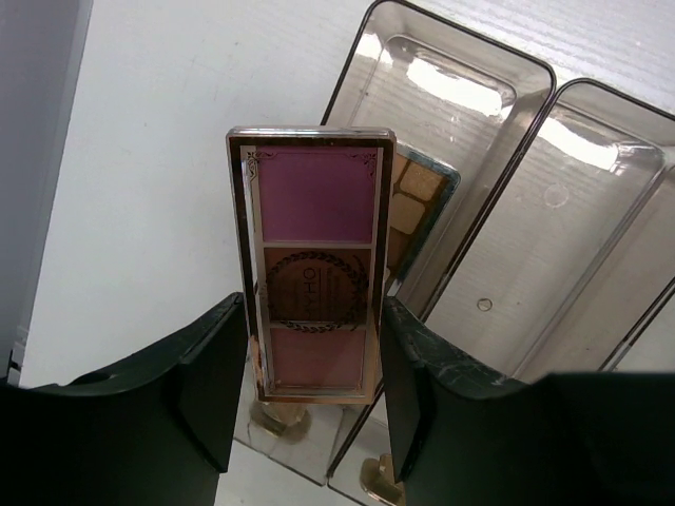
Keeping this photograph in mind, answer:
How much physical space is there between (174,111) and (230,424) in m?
0.209

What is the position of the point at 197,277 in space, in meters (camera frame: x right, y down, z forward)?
(-0.089, 0.014, 0.280)

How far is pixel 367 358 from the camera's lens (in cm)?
15.2

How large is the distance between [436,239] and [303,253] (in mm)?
128

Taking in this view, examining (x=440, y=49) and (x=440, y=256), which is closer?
(x=440, y=49)

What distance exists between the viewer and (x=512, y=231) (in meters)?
0.227

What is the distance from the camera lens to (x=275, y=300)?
140 millimetres

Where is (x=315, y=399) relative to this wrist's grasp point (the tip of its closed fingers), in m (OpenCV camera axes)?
(0.000, 0.038, 0.009)

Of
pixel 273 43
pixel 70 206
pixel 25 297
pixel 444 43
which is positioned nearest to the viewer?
pixel 444 43

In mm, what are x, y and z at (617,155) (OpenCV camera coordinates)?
(145, -51, 206)

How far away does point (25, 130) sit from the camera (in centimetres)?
29.0

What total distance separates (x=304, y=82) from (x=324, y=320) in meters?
0.148

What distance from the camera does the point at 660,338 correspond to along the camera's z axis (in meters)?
0.227

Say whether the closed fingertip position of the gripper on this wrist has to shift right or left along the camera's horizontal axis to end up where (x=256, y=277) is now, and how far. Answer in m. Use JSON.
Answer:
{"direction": "left", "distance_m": 0.018}

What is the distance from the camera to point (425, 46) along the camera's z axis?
20.9cm

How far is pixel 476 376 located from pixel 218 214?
0.710 feet

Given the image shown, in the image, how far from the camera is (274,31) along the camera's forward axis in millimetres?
225

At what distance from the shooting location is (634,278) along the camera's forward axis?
22.1 cm

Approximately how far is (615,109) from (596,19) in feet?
0.140

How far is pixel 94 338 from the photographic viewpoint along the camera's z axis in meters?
0.316

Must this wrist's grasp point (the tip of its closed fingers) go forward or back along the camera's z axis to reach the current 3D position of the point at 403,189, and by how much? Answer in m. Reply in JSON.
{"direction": "forward", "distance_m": 0.072}

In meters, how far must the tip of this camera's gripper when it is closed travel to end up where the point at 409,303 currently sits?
0.114

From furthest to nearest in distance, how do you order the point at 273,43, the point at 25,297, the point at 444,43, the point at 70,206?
the point at 25,297 → the point at 70,206 → the point at 273,43 → the point at 444,43

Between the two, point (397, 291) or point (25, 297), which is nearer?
point (397, 291)

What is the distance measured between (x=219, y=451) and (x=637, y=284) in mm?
232

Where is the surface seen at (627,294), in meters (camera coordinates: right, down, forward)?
(0.163, 0.021, 0.224)
